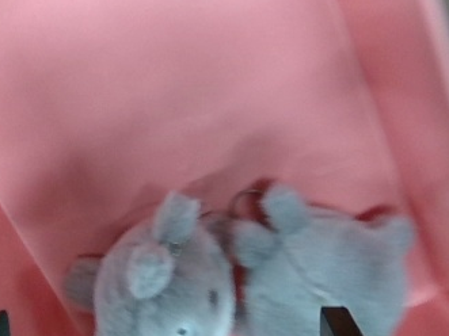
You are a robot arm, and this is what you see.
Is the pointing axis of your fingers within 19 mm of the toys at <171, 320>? No
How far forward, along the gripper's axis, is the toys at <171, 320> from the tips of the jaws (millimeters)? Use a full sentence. Depth-wise, along the approach, the toys at <171, 320> lies in front of the fingers by 72 mm.
